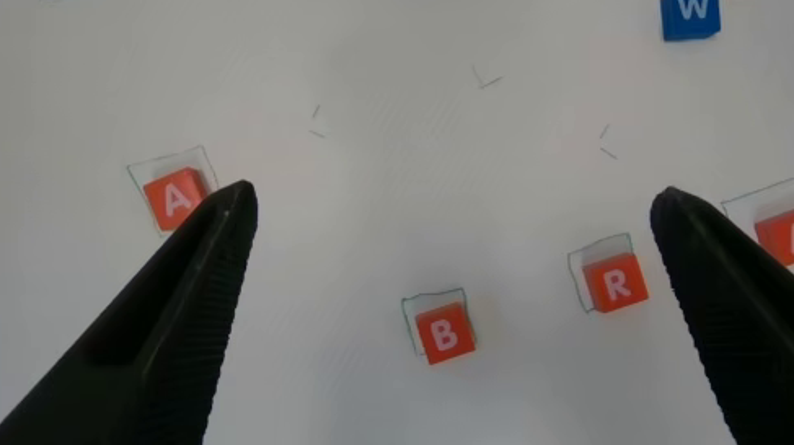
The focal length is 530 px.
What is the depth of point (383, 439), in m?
0.327
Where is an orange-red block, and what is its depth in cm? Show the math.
Position in the image: (617, 286)
Opposite edges: (589, 291), (642, 274)
Span in pixels = sqrt((642 - 589)^2 + (291 - 274)^2) = 56 px
Physical span ≈ 3.3 cm
Depth = focal length * physical span / span in pixels = 530 * 3.3 / 56 = 31.2 cm
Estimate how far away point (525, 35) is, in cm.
33.4
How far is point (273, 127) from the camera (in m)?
0.328
